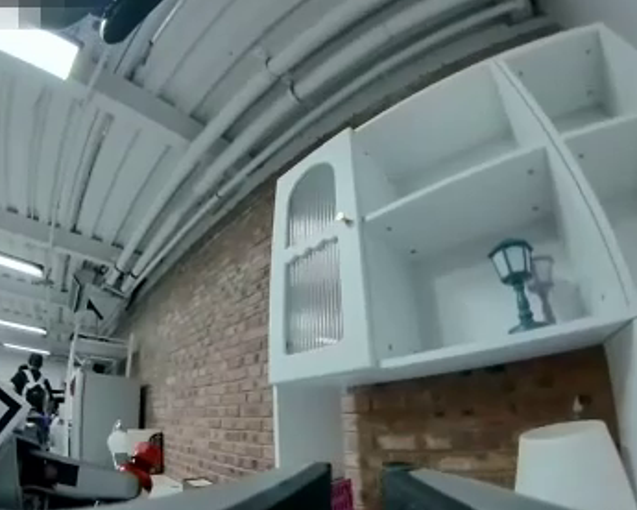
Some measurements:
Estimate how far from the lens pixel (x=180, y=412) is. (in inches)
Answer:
61.2in.
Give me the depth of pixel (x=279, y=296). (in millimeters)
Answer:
702mm.
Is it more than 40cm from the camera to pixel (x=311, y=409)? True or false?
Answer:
True.
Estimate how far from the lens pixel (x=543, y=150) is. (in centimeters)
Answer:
40.9cm.
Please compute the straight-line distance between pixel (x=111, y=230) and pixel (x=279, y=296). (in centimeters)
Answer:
288.4cm.
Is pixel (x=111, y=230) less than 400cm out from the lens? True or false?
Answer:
True.
